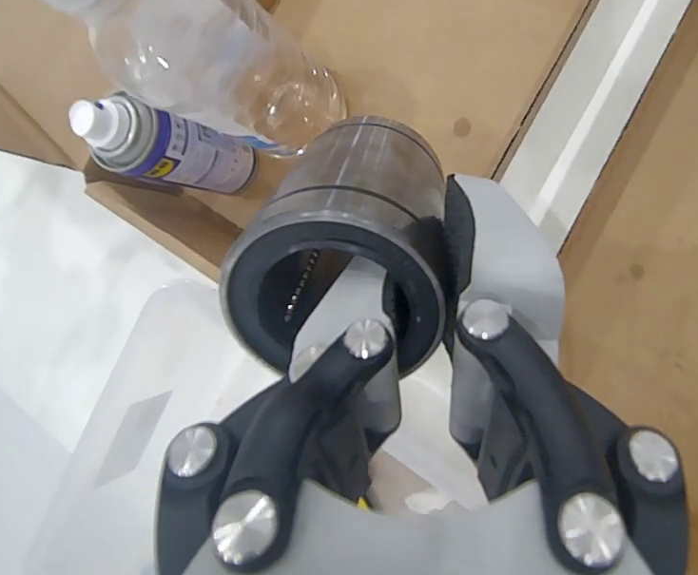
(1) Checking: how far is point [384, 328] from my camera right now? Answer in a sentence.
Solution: The distance between the lens and point [384, 328] is 9.0 centimetres.
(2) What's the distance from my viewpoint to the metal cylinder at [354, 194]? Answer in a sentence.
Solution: From where the picture was taken, the metal cylinder at [354, 194] is about 10.4 centimetres away.
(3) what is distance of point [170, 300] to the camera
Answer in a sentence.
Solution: By my estimate, point [170, 300] is 23.7 centimetres from the camera.
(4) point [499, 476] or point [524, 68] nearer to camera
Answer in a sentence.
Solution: Between point [524, 68] and point [499, 476], the nearer to the camera turns out to be point [499, 476].
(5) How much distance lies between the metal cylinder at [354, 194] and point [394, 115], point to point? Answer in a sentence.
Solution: The straight-line distance between the metal cylinder at [354, 194] and point [394, 115] is 19.9 centimetres.
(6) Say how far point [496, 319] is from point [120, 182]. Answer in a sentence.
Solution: As the crow flies, point [496, 319] to point [120, 182] is 28.8 centimetres.
